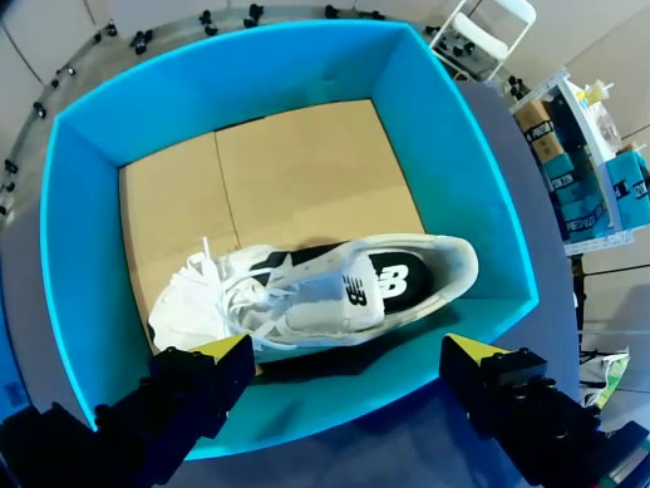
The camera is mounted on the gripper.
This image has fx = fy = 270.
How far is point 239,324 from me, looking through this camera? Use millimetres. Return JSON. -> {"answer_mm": 185}
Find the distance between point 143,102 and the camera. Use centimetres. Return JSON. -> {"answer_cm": 18.5}
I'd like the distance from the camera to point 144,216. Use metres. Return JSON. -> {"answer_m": 0.259}
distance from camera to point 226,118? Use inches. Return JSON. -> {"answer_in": 10.7}
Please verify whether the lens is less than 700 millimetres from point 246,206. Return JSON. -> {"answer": true}
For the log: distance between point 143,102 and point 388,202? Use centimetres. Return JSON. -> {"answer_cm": 29.5}
